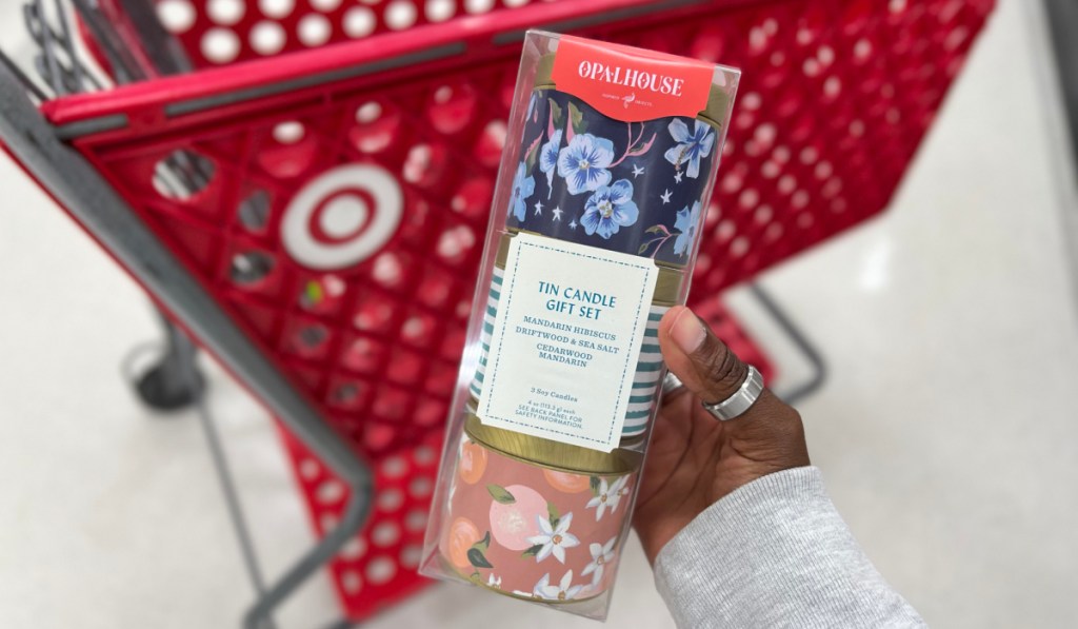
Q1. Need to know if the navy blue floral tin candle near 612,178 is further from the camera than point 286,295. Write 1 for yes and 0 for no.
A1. 0

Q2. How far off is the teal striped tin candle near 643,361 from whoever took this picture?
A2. 40.7 centimetres

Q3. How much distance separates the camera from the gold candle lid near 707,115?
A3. 39.5 centimetres

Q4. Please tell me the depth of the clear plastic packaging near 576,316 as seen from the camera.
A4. 39.5 centimetres

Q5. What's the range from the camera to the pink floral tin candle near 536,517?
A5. 41.3 centimetres

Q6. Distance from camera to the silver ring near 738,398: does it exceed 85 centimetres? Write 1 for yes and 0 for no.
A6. 0

